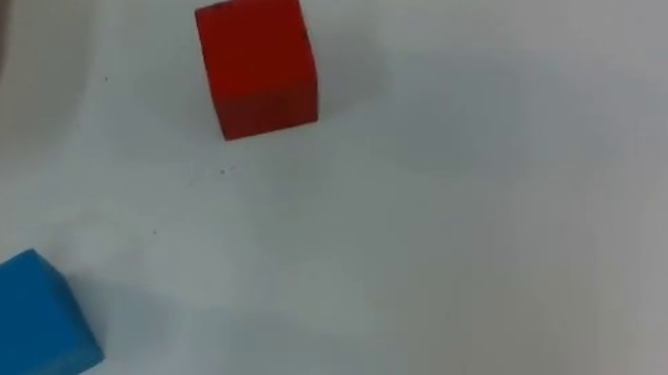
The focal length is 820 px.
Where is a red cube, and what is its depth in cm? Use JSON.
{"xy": [257, 61], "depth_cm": 37.4}
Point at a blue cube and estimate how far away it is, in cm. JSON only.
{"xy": [16, 329], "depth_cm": 35.1}
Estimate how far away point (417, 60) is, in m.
0.42
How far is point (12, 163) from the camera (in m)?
0.43
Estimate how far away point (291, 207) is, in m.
0.41
